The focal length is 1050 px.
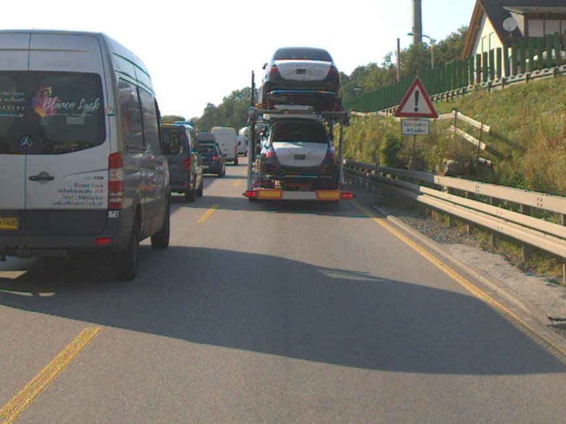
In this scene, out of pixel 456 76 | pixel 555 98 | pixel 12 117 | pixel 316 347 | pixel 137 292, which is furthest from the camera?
pixel 456 76

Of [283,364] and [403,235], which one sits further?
[403,235]

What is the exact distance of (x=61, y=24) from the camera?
10.2m

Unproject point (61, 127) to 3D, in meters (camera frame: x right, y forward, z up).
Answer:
(-2.14, 10.13, 0.78)

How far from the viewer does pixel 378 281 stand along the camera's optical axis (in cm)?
1177

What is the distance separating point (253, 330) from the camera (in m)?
8.82

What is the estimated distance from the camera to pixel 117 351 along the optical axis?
7915mm

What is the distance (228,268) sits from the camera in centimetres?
1309

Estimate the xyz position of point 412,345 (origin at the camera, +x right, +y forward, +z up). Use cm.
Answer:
(101, 818, -99)

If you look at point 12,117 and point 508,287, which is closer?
point 12,117

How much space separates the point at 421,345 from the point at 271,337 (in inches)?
46.7

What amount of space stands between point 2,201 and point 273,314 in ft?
9.42

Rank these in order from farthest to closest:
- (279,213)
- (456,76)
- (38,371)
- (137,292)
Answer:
(456,76), (279,213), (137,292), (38,371)

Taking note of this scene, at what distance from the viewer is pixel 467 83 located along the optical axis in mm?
45410

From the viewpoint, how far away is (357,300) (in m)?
10.6

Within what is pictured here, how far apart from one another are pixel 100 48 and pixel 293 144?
45.3ft

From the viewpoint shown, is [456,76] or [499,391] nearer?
[499,391]

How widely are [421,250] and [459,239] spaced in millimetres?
1676

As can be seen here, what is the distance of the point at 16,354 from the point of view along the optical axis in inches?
307

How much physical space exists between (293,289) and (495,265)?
3.14 metres

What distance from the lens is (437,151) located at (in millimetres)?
32090

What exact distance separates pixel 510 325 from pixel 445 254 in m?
5.87

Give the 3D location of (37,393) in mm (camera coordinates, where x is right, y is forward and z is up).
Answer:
(-1510, 6550, -1060)
